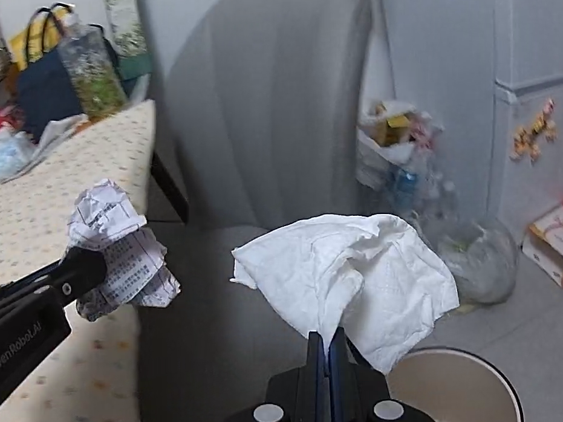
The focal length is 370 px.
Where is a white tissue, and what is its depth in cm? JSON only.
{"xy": [357, 277], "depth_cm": 13.8}
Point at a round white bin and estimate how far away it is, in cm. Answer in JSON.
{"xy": [460, 401], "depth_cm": 56.9}
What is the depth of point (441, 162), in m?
1.131
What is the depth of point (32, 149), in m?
0.578
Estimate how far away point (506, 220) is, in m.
0.997
